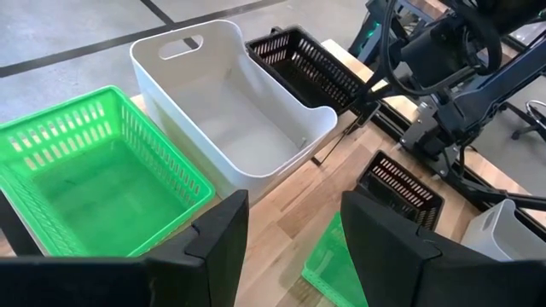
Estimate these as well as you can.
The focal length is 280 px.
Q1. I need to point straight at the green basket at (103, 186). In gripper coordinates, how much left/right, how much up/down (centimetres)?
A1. 17.7 centimetres left; 6.3 centimetres down

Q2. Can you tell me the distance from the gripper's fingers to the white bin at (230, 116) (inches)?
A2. 10.7 inches

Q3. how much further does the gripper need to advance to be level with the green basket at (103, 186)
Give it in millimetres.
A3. 143 millimetres

